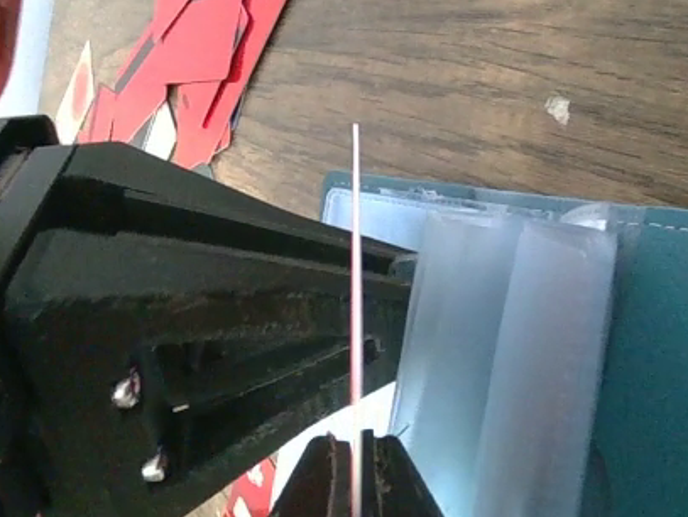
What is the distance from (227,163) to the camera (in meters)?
0.259

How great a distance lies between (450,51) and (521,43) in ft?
0.074

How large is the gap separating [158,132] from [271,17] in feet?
0.375

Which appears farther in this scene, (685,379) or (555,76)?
(555,76)

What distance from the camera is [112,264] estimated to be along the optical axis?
109mm

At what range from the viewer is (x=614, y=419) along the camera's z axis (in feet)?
0.386

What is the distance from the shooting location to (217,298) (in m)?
0.112

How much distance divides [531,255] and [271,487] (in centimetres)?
13.2

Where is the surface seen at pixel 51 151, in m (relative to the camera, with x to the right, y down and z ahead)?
(-0.061, -0.022, 0.135)

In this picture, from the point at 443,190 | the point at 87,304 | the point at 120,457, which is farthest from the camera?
the point at 443,190

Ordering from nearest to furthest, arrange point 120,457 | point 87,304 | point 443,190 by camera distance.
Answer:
point 87,304 → point 120,457 → point 443,190

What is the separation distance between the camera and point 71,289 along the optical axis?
0.102m

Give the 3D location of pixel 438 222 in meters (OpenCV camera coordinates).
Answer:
(0.019, -0.007, 0.135)

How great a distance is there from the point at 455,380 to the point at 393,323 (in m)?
0.016

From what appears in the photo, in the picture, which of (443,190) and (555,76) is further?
(443,190)

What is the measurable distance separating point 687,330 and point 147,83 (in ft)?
0.976

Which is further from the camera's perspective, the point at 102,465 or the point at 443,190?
the point at 443,190

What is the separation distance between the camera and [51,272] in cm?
10.4

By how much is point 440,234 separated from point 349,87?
7.9cm

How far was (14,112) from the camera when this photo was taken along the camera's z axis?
640mm

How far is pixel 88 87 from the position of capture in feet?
1.475

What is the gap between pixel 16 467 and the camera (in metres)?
0.111

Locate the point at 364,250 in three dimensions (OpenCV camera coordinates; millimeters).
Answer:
(4, -2, 136)
